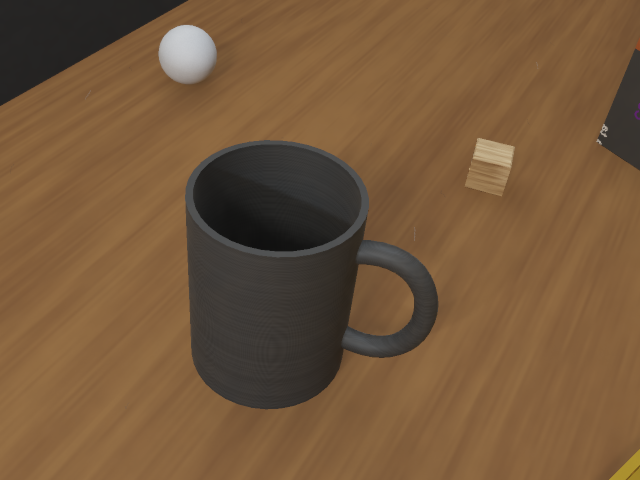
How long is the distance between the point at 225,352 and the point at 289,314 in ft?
0.130

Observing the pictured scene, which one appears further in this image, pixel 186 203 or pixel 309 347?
pixel 309 347

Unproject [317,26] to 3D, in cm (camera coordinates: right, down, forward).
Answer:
(-0.2, -17.4, 60.7)

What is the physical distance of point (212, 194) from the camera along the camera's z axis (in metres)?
0.318

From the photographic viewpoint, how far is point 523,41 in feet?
2.037

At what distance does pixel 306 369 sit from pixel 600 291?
0.184m

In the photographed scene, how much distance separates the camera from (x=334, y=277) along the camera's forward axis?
28.8cm

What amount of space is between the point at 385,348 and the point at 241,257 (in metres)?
0.090

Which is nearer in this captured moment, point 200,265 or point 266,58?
point 200,265

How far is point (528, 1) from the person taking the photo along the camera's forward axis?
68.1cm

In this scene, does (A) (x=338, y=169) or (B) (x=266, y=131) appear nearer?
(A) (x=338, y=169)

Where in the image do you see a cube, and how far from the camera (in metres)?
(490, 167), 0.450 metres

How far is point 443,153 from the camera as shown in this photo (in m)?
0.490

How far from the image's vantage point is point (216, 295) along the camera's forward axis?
292 millimetres

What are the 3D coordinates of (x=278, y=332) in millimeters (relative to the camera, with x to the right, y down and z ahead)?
(-17, 37, 296)

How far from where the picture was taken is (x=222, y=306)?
0.294 m

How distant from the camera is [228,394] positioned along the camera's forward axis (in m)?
0.330

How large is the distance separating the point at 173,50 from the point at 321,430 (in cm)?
28.7
